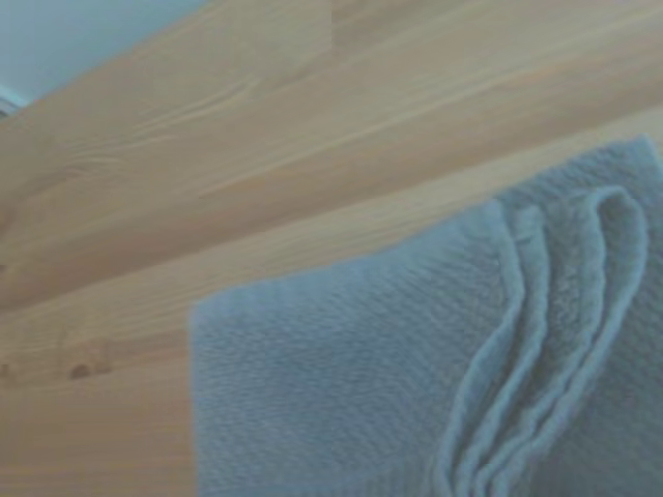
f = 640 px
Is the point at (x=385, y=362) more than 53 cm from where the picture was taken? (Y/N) N.
